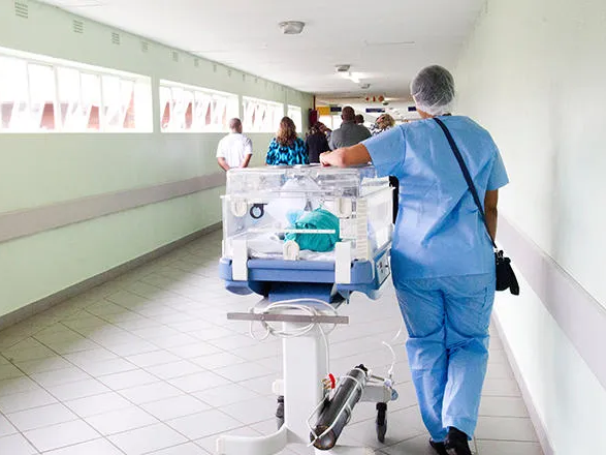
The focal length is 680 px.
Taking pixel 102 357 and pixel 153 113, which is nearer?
pixel 102 357

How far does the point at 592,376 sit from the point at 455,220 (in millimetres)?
854

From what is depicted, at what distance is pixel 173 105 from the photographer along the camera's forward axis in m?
9.34

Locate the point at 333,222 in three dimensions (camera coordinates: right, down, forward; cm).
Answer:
(12, -2, 257)

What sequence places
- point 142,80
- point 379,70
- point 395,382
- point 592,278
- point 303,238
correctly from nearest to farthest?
point 592,278 < point 303,238 < point 395,382 < point 142,80 < point 379,70

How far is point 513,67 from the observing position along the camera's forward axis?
429 cm

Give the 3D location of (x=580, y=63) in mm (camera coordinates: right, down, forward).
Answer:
(969, -571, 2393)

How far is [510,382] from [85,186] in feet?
14.4

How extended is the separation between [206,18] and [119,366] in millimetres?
3849

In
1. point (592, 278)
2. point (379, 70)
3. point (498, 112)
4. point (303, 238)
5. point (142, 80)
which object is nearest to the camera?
point (592, 278)

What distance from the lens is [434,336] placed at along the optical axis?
2914mm

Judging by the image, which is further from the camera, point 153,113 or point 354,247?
point 153,113

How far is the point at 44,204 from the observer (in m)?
5.78

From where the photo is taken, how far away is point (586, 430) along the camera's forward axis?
2.22 metres

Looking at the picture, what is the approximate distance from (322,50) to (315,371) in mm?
7526

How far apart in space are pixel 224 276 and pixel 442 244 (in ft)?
2.92

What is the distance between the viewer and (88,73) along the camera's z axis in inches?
275

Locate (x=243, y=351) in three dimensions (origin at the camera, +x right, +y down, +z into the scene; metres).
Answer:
(-0.40, 0.82, 4.57)

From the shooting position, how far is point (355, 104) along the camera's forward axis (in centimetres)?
2614

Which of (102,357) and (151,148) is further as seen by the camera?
(151,148)

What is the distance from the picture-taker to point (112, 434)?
3269 millimetres

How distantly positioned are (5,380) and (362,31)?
5.52 metres

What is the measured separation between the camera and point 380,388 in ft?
10.3
